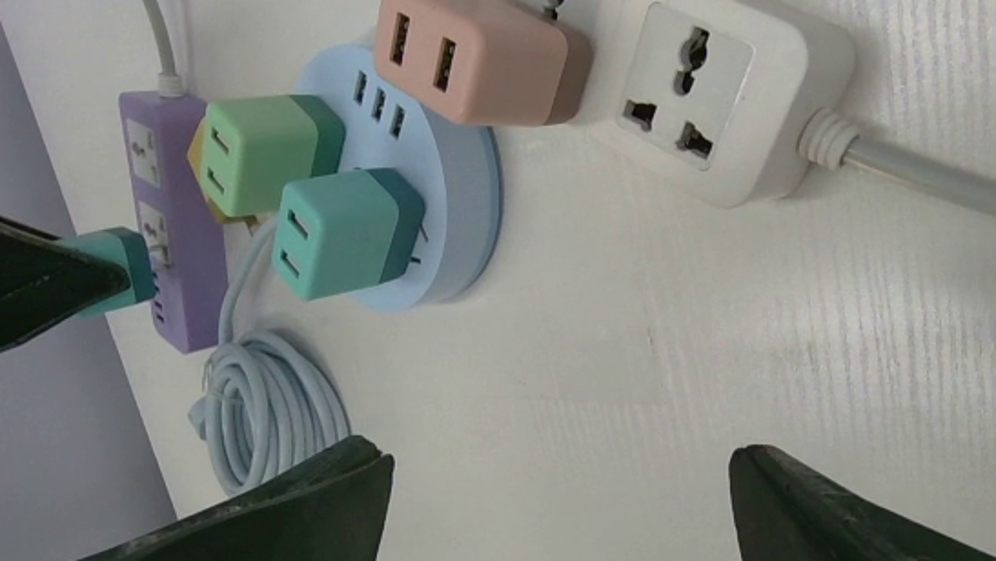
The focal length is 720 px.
**Suppose the robot is aiming for the round power strip seen at (450, 161) but is positioned above the green plug seen at (264, 142) by mistake. To fix this, should it move left or right?
A: right
B: left**
A

**Which gripper side, left or right, should face the round power strip seen at (450, 161) for a sideways push, as the camera sees it?
A: right
B: left**
B

**A crop window is centered on the white power strip seen at (712, 73). To re-center it on the green plug seen at (264, 142), which way should it slide, left or right?
A: right
B: left**
B

**If the camera panned left, would the teal plug seen at (348, 224)'s distance from the centre of the view grow?
A: yes
B: no**
B

**Suppose the teal plug seen at (348, 224) and the white power strip seen at (712, 73) swapped positions. From the camera's view, which side of the teal plug seen at (348, 224) would the white power strip seen at (712, 73) sit on, right or left?
A: left
B: right**
A

